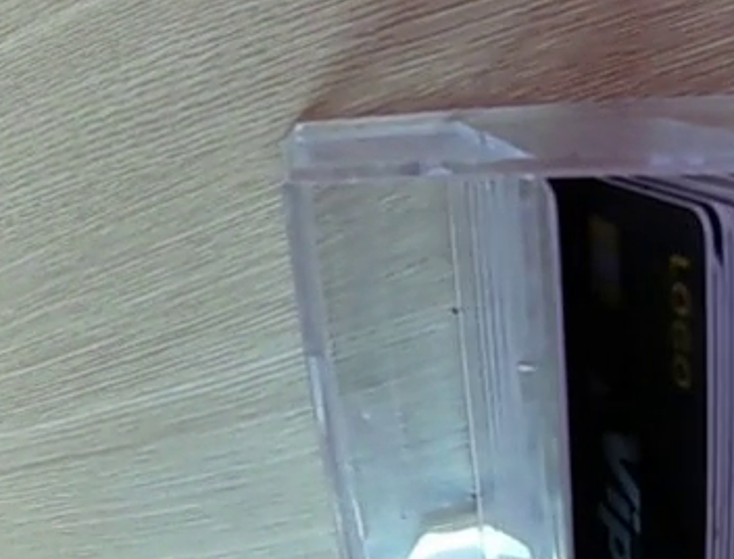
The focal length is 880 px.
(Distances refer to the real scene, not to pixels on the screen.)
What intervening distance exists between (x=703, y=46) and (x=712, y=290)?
76mm

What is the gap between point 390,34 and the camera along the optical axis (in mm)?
154

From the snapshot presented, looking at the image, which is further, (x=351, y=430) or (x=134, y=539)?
(x=134, y=539)

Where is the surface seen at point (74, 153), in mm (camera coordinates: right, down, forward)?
(-64, -25, 178)

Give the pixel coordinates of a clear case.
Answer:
(390, 409)

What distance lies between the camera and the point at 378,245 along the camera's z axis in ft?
0.538

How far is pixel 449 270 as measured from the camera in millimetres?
161

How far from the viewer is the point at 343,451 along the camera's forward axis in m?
0.177

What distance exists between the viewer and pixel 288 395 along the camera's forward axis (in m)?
0.178

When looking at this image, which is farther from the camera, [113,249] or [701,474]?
[113,249]

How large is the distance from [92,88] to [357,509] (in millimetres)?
102

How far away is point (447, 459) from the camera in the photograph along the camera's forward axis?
171 millimetres

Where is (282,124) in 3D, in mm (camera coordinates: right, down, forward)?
(-16, -29, 164)

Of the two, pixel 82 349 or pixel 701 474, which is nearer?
pixel 701 474

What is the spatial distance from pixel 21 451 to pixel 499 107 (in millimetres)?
144

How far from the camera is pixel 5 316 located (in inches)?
7.68

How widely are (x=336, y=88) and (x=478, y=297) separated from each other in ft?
0.150

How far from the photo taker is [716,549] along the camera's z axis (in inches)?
3.38
